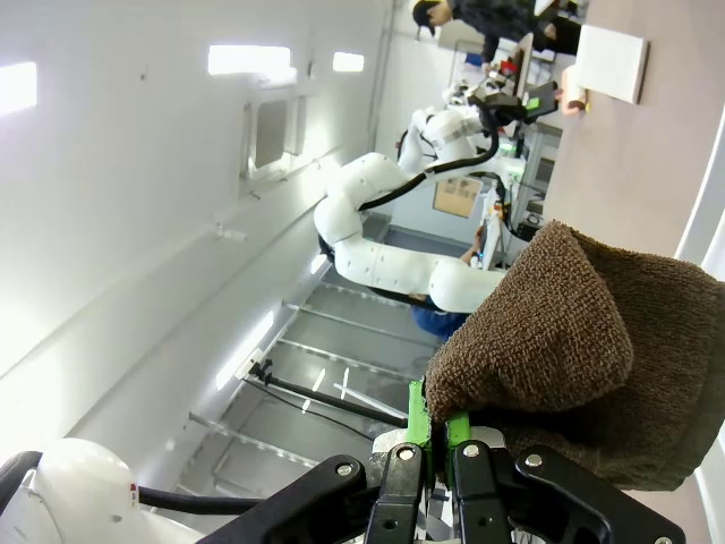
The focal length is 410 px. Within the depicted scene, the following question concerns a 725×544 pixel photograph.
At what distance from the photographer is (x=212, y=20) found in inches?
75.27

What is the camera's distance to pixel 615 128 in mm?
554

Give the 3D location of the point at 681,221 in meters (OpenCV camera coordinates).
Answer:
(0.340, -0.066, 0.333)

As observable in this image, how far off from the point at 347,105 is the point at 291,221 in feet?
5.134

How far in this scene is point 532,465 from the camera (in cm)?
8.9

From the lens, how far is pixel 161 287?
219.3 centimetres

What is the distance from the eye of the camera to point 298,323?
4314mm

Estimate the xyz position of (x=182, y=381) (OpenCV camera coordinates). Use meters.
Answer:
(-1.194, 0.669, 2.638)

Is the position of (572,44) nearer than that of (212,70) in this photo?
Yes

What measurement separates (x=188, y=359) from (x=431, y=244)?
12.855ft

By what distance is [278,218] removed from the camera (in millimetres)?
3494

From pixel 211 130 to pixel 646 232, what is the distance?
238.4 cm

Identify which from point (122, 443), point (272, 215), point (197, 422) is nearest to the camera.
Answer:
point (122, 443)

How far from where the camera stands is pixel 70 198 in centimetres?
141.5

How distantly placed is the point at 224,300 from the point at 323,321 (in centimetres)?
156.0

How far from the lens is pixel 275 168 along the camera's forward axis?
319.8 cm

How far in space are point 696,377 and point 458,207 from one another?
11.069ft

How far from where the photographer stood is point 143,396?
2.218 meters

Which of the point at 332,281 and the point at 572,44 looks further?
the point at 332,281

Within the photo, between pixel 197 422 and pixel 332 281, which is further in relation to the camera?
pixel 332 281

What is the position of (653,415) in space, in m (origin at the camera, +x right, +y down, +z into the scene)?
(0.103, 0.045, 0.112)

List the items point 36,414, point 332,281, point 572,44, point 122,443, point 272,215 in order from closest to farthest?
point 36,414
point 572,44
point 122,443
point 272,215
point 332,281

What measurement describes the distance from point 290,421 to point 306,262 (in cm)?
182.5
